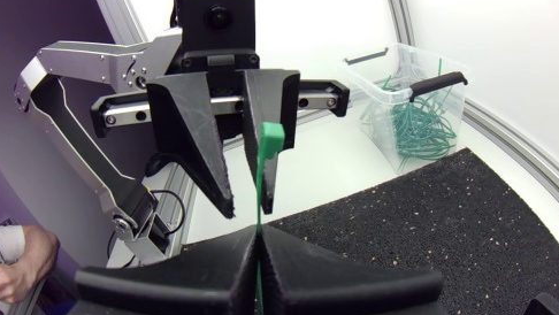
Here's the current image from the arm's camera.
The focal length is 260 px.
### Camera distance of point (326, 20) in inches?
25.1 in

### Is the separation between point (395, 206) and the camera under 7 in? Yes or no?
no

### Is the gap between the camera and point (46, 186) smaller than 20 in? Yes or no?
no

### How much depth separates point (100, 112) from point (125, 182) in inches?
10.0 in

